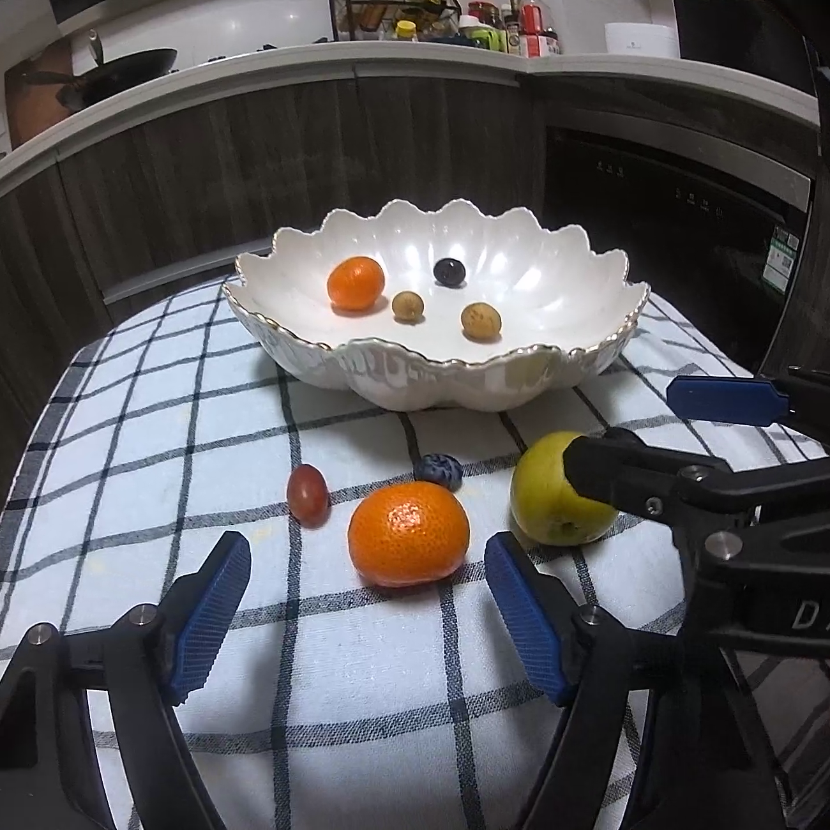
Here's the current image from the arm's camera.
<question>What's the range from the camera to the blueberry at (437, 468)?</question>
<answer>I'd estimate 17.3 cm.</answer>
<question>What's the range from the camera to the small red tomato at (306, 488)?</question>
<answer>I'd estimate 17.2 cm.</answer>
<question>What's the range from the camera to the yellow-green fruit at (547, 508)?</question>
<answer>I'd estimate 13.0 cm.</answer>
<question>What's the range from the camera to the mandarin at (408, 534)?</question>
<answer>I'd estimate 12.5 cm.</answer>
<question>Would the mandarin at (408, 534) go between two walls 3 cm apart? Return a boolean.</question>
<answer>false</answer>
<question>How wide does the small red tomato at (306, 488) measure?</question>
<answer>Something like 1.9 cm.</answer>
